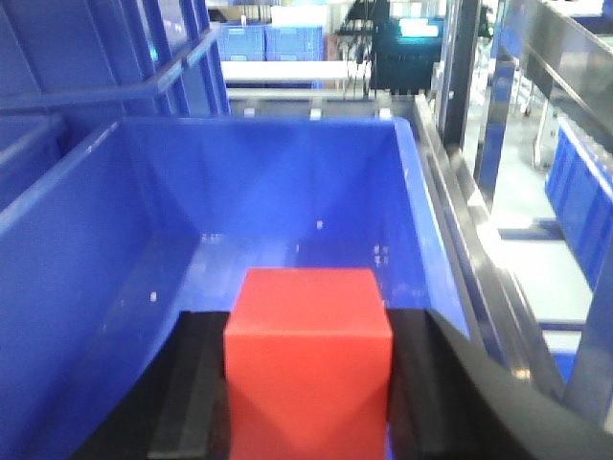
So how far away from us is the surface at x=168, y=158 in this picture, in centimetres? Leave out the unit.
57.7

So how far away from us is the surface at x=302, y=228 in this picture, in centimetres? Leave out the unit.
61.1

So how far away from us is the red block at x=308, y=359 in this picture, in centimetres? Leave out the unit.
9.4

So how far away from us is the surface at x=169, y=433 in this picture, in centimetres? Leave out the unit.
7.2

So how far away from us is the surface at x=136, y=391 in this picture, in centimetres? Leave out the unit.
8.4

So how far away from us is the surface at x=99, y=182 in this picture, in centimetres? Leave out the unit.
50.4

